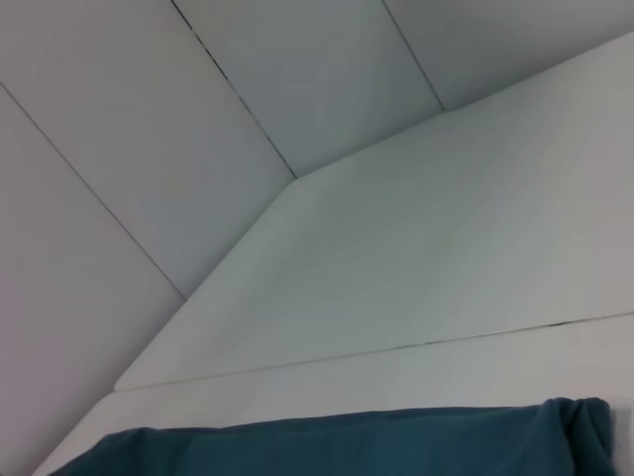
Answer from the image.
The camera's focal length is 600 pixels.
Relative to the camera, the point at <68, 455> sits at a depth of 79.6 cm.
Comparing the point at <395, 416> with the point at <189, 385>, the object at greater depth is the point at <189, 385>.
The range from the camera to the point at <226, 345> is 77.4 cm.
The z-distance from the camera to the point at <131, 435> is 58.7 cm.
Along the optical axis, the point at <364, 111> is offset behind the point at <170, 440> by 52.5 cm.
